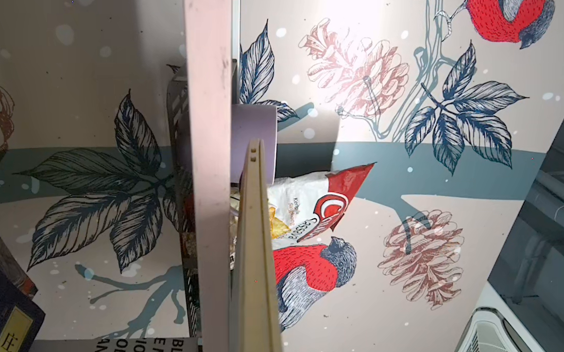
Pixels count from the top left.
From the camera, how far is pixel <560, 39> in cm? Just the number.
52.5
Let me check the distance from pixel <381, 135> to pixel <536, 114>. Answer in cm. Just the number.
23.5
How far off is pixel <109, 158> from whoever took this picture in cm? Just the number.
53.5
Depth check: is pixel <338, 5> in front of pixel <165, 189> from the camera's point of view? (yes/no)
Yes.
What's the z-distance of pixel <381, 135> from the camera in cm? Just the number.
56.5
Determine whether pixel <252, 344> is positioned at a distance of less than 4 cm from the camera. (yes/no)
No.
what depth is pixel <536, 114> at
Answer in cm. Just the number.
57.2
